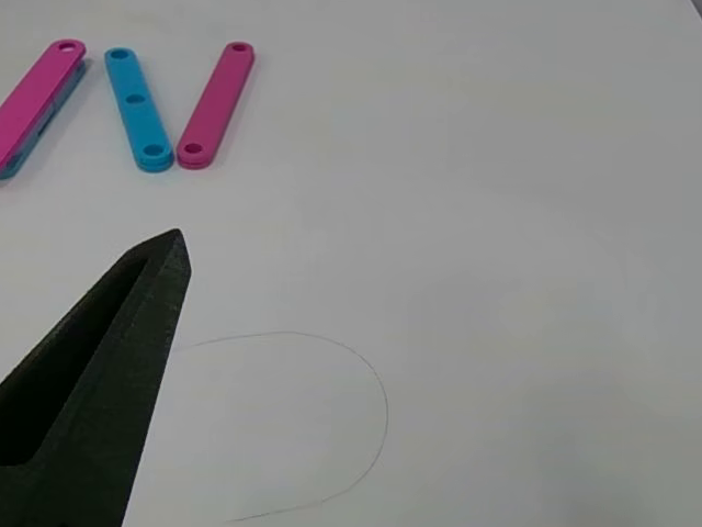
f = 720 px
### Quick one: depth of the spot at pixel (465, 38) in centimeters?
About 50.8 cm

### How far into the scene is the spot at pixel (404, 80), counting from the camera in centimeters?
About 45.3 cm

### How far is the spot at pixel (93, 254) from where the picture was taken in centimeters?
About 31.6 cm

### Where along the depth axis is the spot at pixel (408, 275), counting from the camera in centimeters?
About 32.1 cm

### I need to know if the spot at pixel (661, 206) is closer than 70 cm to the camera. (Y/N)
Y

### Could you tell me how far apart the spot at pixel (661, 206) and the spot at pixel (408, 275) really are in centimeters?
About 15.7 cm

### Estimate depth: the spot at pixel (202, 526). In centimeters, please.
About 22.9 cm

